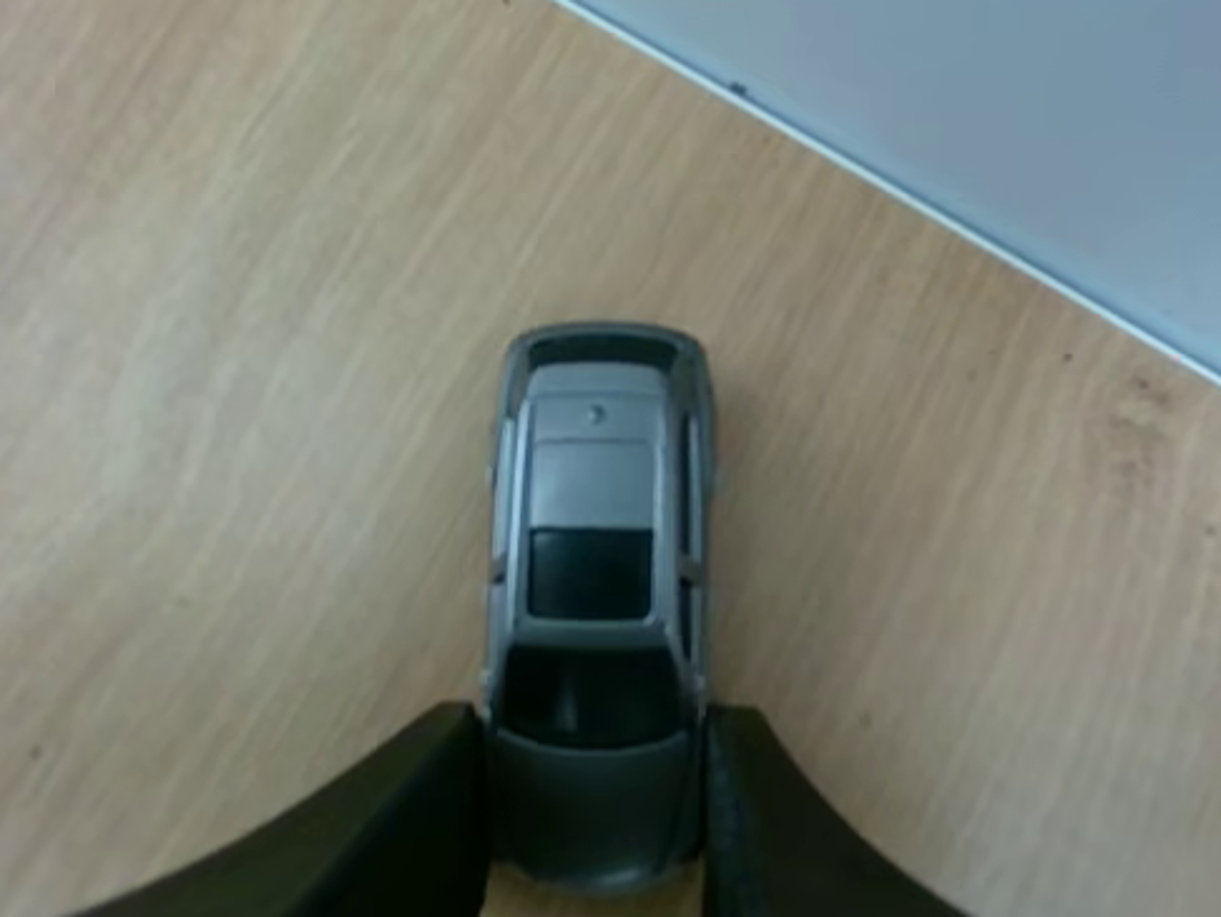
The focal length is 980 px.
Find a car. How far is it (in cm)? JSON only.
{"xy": [594, 682], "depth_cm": 10.4}
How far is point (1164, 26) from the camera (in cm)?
10.7
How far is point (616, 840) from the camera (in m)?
0.104
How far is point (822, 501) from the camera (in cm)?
12.3
